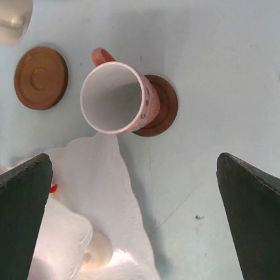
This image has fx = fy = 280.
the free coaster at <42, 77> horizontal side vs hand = left
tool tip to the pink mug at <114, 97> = 230 millimeters
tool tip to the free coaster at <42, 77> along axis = 289 millimeters
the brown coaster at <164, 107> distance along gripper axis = 189 millimeters
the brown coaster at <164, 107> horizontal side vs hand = right
